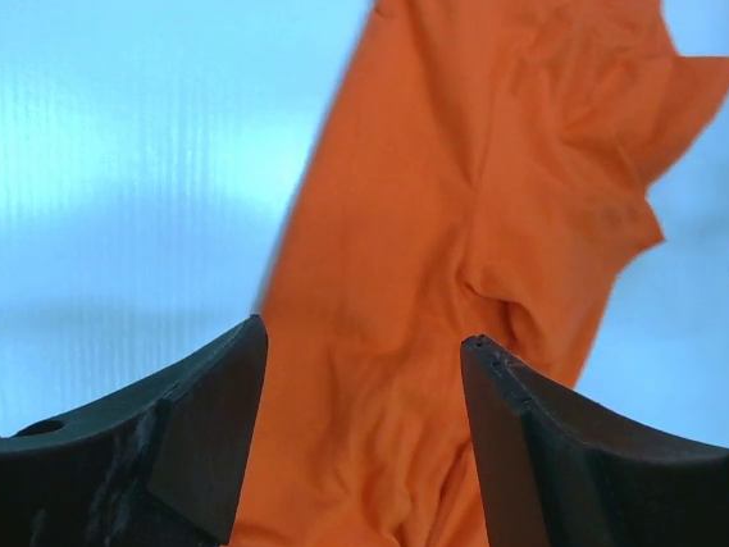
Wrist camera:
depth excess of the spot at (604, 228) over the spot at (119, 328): 12 centimetres
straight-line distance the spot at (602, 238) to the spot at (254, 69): 24 centimetres
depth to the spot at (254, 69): 22 centimetres
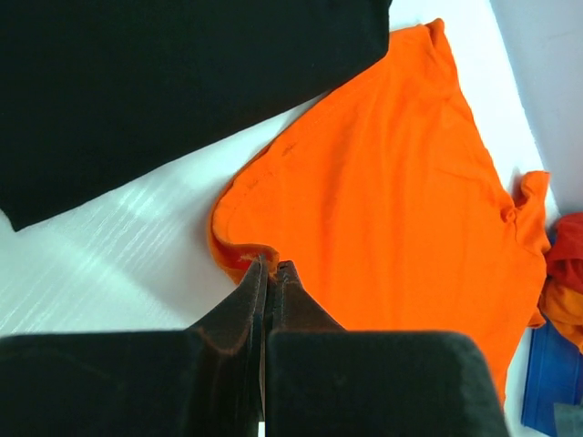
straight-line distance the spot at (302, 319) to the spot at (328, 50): 21 centimetres
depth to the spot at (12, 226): 16 centimetres
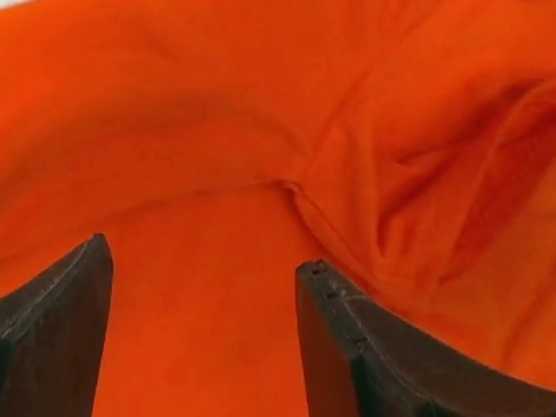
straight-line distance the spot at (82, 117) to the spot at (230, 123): 6 centimetres
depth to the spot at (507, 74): 29 centimetres
